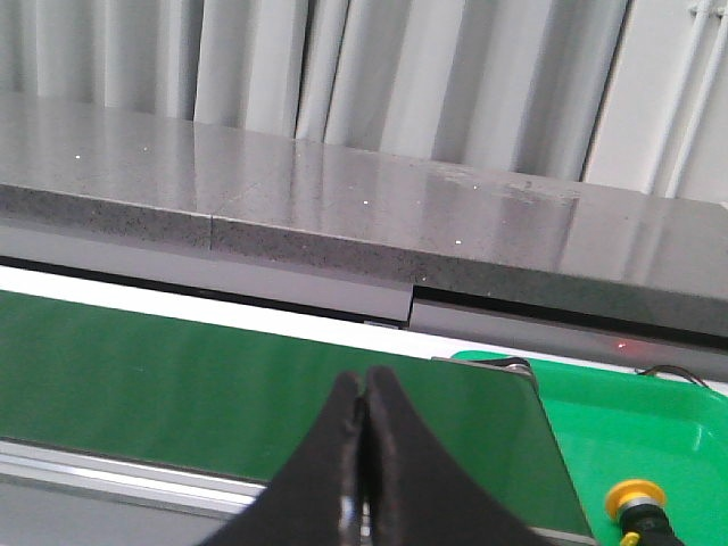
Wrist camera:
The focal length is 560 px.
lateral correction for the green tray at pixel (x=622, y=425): right
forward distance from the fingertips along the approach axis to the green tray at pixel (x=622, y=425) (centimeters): 31
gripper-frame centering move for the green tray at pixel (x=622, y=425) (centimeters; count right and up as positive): 22, -23
